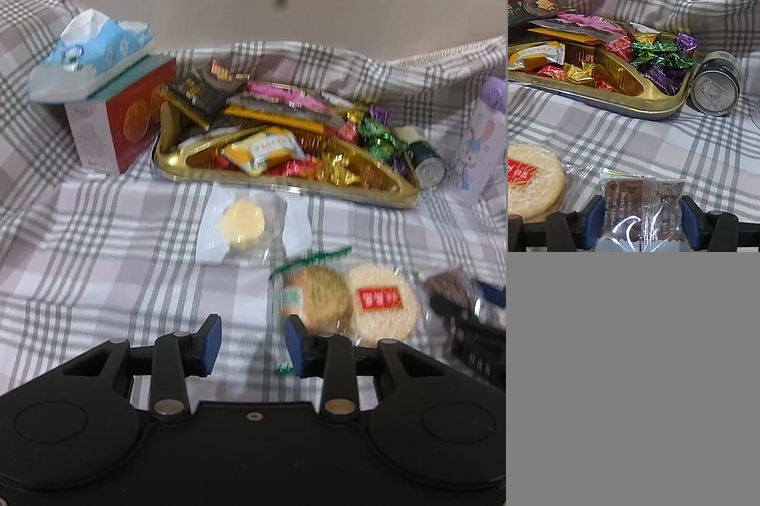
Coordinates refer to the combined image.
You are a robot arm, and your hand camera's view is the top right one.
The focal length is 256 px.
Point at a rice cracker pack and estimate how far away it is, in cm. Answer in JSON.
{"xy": [516, 180], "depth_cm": 15.5}
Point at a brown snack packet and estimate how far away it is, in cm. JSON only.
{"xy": [642, 212], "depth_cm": 13.0}
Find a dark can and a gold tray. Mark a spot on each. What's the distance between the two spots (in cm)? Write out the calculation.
Dark can: pixel (717, 86), depth ≈ 27.0 cm
Gold tray: pixel (603, 96), depth ≈ 24.4 cm
Difference across the image ≈ 12.1 cm
Depth difference = 27.0 − 24.4 = 2.6 cm
Total distance = √(difference across the image² + depth difference²) = √(12.1² + 2.6²) = 12.4 cm
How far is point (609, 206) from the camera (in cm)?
13.1
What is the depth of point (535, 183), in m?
0.157
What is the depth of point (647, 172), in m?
0.201
